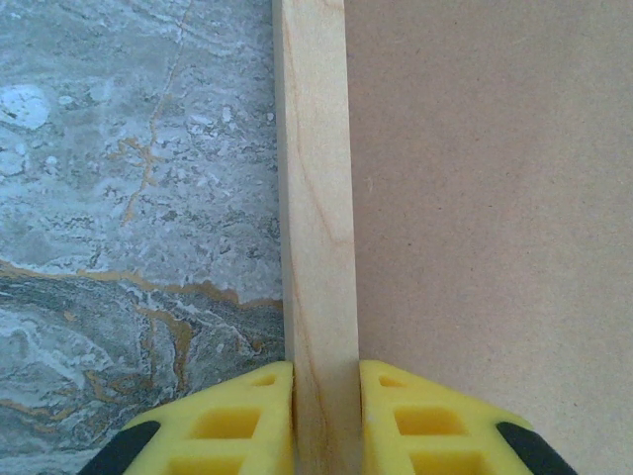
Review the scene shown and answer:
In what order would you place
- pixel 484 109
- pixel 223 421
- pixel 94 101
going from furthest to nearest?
1. pixel 484 109
2. pixel 94 101
3. pixel 223 421

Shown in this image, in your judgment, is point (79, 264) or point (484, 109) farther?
point (484, 109)

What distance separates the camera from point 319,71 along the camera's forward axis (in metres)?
0.086

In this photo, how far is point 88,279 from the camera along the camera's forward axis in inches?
3.51

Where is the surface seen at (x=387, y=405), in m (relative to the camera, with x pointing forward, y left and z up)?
(0.068, -0.012, -0.030)

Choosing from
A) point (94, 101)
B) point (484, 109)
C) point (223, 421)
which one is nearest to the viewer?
point (223, 421)

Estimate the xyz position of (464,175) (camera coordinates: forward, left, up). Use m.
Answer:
(0.109, -0.040, 0.018)

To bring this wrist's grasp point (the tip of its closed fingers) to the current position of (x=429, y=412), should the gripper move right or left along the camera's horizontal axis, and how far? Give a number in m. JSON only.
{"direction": "right", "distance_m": 0.018}

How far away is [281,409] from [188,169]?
6.0cm

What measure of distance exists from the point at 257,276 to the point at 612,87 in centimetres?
12.3

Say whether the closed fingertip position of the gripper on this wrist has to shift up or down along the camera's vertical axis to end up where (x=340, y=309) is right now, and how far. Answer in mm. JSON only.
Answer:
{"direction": "up", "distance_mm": 19}

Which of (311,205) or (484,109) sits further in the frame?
(484,109)

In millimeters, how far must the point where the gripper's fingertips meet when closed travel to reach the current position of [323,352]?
13

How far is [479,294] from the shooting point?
0.109m

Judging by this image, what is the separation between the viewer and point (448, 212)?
0.353 feet

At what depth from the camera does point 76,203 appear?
89mm

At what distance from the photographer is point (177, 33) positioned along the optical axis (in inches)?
3.74

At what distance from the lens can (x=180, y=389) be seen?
9.3 centimetres

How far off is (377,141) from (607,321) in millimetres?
90

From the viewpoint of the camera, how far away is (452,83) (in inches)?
4.26

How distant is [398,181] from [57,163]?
8.3cm

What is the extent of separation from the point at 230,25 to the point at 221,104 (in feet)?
0.068

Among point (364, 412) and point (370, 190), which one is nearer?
point (364, 412)

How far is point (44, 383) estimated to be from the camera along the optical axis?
0.283 ft

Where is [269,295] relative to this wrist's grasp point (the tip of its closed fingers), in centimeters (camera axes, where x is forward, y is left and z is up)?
(0.7, 1.5, 2.0)

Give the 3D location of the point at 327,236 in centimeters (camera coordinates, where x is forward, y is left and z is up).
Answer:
(8.5, -0.1, 0.0)

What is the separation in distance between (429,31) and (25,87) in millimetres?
102
